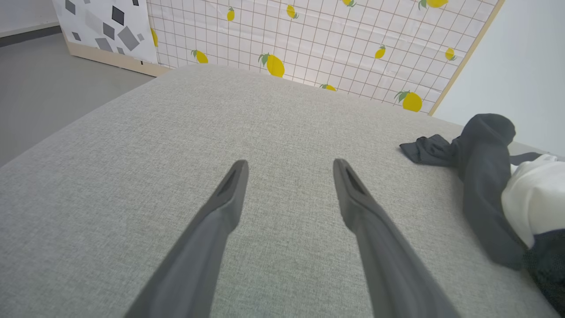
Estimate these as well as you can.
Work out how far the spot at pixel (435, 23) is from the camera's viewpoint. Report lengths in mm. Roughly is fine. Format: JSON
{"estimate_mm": 704}
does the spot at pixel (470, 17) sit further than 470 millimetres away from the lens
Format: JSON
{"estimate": true}
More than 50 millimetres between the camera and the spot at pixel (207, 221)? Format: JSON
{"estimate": true}
